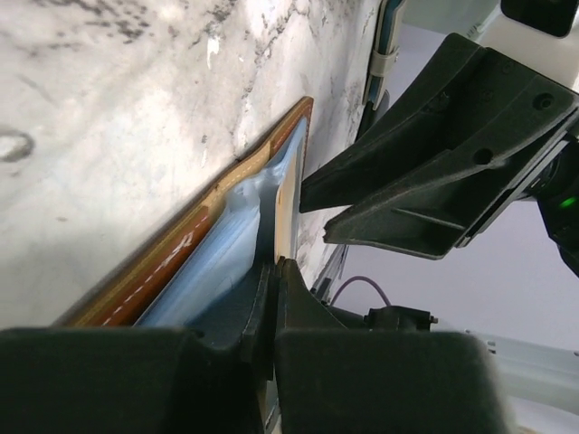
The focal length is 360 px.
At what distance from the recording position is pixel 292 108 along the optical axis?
0.511 feet

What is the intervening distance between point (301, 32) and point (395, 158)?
89 millimetres

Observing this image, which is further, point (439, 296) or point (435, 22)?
point (439, 296)

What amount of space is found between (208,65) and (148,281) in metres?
0.05

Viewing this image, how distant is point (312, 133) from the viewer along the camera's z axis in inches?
8.04

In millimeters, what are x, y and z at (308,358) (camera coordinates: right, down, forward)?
(1, 12, 32)

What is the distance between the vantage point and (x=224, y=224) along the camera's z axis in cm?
10.1

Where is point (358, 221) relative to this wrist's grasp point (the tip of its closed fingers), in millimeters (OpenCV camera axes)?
(39, -19, 24)

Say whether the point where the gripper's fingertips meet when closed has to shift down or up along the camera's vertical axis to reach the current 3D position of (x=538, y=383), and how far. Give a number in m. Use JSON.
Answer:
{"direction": "down", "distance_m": 0.156}

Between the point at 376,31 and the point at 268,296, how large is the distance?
1.057ft

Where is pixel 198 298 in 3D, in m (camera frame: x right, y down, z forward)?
(-0.023, 0.019, 0.085)

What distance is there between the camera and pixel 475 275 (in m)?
0.69

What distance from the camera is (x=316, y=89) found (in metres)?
0.19

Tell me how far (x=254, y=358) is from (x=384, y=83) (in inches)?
14.33

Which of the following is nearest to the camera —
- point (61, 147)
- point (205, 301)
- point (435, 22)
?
point (61, 147)

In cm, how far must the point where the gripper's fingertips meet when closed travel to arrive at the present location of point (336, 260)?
49.2

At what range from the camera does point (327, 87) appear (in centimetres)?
20.8

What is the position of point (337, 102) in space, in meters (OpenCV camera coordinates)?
(0.032, -0.084, 0.251)

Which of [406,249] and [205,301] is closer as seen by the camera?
[205,301]

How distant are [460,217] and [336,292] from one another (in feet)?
1.98

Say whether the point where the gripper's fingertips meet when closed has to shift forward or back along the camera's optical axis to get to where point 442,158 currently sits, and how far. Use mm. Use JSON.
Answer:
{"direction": "forward", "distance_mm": 19}

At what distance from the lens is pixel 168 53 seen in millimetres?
71

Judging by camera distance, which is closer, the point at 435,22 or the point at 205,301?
the point at 205,301

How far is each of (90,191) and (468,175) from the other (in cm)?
15.9

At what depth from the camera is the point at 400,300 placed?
742 millimetres

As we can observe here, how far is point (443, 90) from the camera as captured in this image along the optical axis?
18.4 centimetres

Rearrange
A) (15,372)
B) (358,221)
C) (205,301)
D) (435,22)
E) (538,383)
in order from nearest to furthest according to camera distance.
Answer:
(15,372), (205,301), (358,221), (538,383), (435,22)
